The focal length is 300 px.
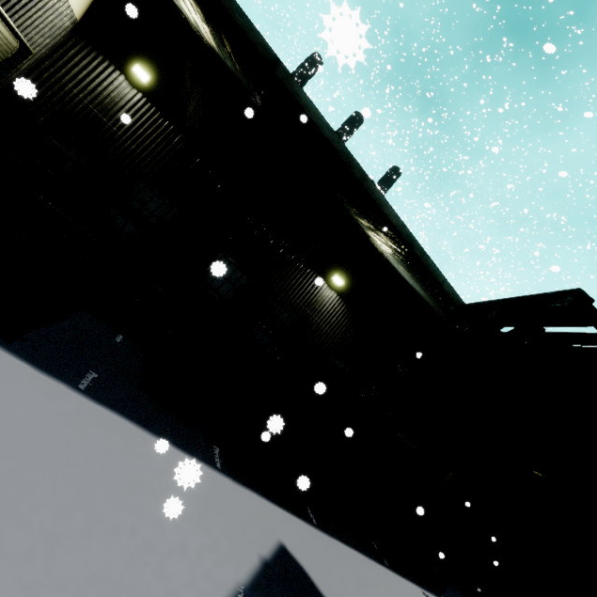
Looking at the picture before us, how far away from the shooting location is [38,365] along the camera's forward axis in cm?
409

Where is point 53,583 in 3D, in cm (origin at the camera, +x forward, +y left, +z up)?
(218, 176, -205)

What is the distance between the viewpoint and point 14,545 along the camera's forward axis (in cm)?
221

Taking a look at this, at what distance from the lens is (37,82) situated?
8.28 metres

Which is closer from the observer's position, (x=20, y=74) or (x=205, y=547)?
(x=205, y=547)

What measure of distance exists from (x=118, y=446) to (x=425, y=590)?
8377 mm

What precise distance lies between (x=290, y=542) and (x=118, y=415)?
11.1 ft

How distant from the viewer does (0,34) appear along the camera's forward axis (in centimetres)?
716

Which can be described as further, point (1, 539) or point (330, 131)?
point (330, 131)

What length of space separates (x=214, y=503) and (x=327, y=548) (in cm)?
279

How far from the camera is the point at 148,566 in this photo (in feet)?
9.16

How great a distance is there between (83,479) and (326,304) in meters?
9.98

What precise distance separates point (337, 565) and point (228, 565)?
2866 mm

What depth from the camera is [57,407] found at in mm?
3672

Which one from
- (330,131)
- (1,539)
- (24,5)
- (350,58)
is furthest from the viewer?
(24,5)

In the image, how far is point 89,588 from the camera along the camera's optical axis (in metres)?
2.32

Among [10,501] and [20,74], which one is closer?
[10,501]

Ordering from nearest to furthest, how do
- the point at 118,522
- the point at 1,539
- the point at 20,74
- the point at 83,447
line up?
the point at 1,539 < the point at 118,522 < the point at 83,447 < the point at 20,74

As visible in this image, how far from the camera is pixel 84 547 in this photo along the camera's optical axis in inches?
99.5

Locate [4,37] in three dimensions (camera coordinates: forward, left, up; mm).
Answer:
(7281, 7074, 6318)

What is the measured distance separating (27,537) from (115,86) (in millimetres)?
10941

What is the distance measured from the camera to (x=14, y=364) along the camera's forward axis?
12.3 feet

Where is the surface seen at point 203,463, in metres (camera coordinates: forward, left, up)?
(4.97, 1.55, -2.72)
